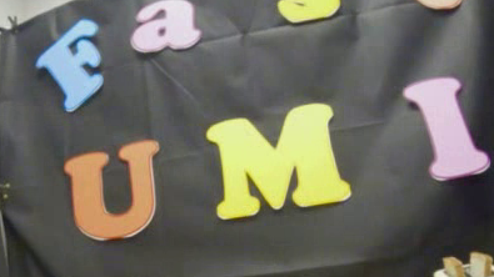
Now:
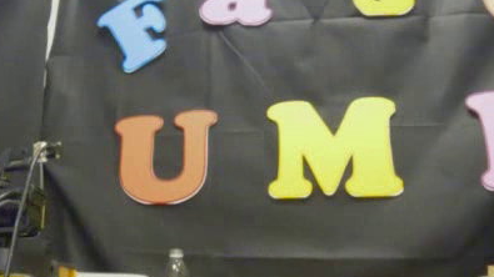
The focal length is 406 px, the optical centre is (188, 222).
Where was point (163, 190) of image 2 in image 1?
[116, 224]
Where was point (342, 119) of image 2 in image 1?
[280, 130]
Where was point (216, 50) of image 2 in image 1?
[151, 78]
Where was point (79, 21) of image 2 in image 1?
[18, 65]
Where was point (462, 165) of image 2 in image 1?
[407, 159]
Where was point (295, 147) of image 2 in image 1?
[238, 165]
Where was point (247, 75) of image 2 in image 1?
[182, 99]
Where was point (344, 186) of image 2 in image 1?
[291, 197]
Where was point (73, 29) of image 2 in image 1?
[13, 73]
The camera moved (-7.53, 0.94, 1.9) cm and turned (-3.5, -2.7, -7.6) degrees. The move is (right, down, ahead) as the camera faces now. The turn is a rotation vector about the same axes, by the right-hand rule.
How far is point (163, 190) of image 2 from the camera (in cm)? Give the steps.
In image 1: (116, 224)
Lens distortion: too large to triangulate
Estimated depth: about 114.7 cm
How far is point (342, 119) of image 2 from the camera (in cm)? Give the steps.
In image 1: (280, 130)
Lens distortion: too large to triangulate
Estimated depth: about 97.6 cm
